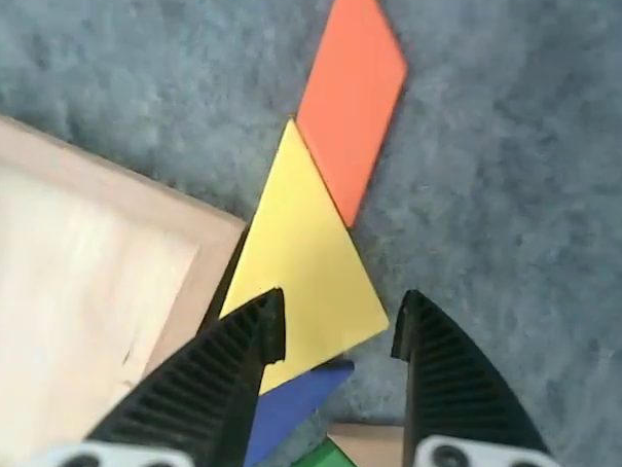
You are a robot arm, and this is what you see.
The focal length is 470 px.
range to the yellow triangle at column 301, row 252 = 0.142 meters
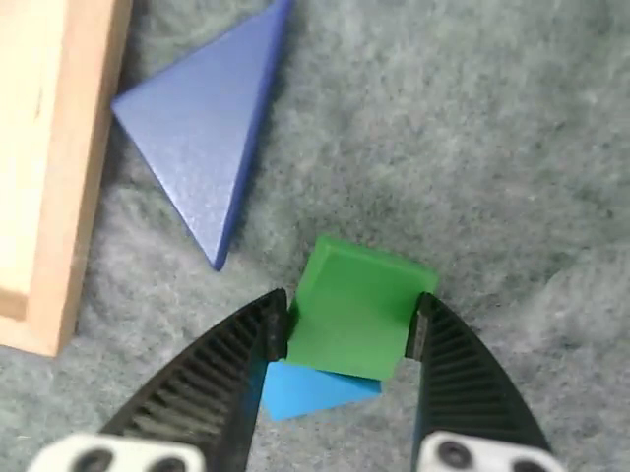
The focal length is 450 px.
range to the violet-blue triangle at column 205, row 162 = 0.108 meters
